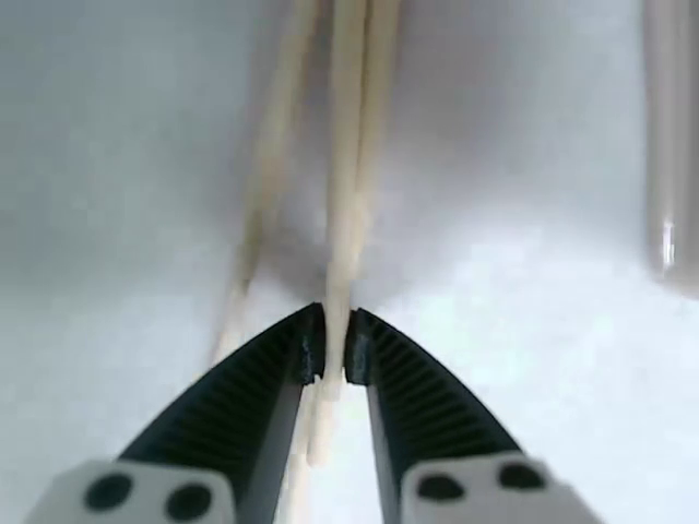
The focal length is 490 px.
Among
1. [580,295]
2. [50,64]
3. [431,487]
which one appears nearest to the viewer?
[431,487]

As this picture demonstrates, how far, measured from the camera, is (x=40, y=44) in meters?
0.102

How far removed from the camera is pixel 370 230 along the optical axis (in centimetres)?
11.9

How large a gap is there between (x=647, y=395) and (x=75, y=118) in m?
0.163

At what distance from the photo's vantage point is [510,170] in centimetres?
11.1

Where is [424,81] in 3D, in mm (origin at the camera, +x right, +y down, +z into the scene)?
(13, -38, 103)

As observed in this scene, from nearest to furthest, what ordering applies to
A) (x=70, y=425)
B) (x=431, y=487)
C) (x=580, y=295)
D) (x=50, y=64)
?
1. (x=431, y=487)
2. (x=50, y=64)
3. (x=580, y=295)
4. (x=70, y=425)

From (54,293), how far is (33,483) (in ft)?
0.264

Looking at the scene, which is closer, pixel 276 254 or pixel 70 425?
pixel 276 254

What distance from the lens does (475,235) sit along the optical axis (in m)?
0.119

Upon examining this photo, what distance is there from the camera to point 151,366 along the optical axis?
0.459 feet

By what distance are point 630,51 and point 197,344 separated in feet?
0.408

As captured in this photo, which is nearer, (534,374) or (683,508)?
(534,374)

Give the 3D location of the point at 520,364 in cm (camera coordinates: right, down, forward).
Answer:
(4.4, 2.8, 13.6)

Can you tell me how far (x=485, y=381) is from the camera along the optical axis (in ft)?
0.458

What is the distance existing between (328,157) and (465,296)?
0.163 ft

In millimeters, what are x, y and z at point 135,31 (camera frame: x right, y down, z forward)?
(-46, -47, 101)

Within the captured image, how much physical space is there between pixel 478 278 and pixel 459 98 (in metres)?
0.044

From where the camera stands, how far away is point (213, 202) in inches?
4.59

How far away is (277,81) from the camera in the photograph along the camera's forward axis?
10.4 centimetres

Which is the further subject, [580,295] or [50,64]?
[580,295]

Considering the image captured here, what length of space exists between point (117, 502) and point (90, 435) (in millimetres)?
99

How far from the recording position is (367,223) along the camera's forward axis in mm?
118
